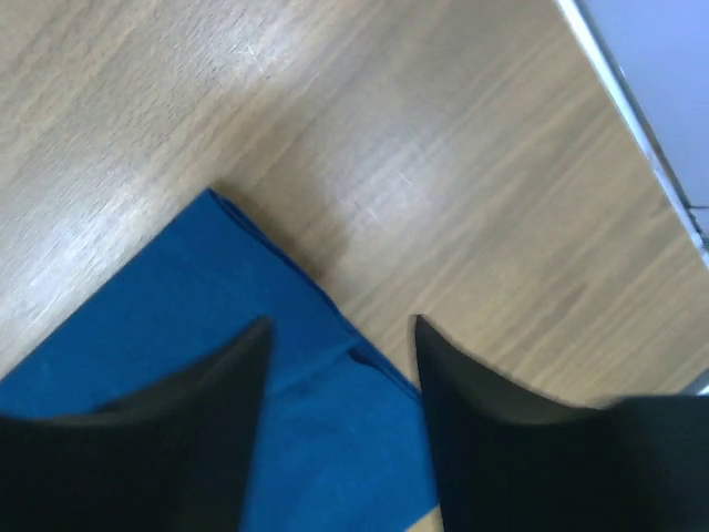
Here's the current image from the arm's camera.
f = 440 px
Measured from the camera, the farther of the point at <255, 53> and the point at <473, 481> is the point at <255, 53>.
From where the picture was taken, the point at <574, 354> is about 247 mm away.
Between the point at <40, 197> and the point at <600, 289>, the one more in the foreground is the point at <40, 197>.
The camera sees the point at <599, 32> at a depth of 187 mm.
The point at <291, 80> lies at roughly 169 mm from the camera.
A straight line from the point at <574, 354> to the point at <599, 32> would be 164 mm long.
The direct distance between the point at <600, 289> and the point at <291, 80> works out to 191 mm.
